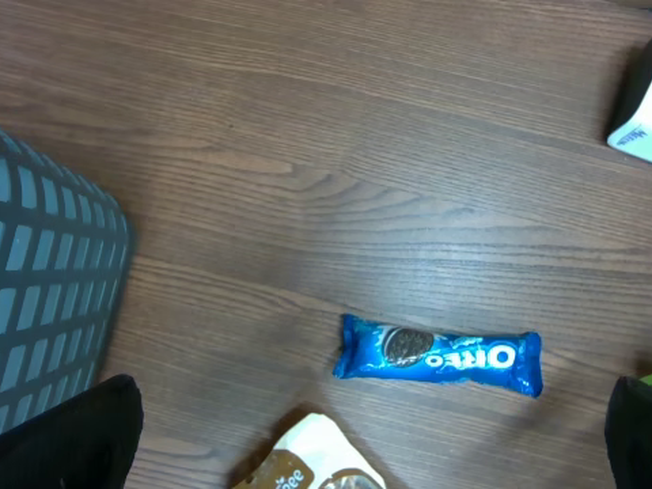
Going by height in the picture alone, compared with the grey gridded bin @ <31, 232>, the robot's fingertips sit lower.
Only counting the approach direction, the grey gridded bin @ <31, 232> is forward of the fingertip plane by 148 mm.
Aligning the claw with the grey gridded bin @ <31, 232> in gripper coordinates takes 185 mm to the left and 28 mm down.
